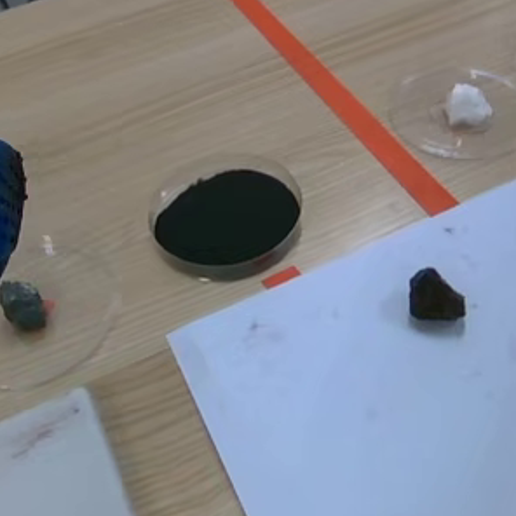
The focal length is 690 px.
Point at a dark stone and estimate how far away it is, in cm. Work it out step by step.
Location: (433, 298)
Endpoints: (410, 294), (461, 294)
Size in pixels = 461 - 410 = 51 px
Physical size: about 2.3 cm
Distance from the camera = focal length * physical size / size in pixels = 690 * 2.3 / 51 = 31.1 cm
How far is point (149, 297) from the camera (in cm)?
36.1
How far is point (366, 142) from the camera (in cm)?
42.9
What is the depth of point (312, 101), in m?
0.465
